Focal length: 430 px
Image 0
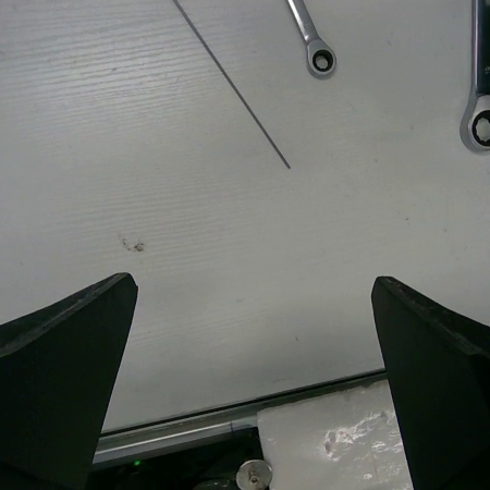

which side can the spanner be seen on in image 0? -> right
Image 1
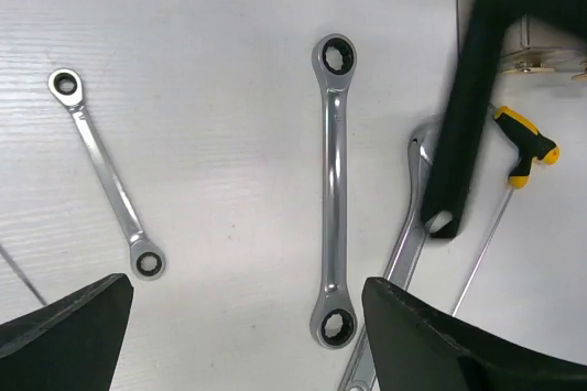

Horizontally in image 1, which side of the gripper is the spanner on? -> left
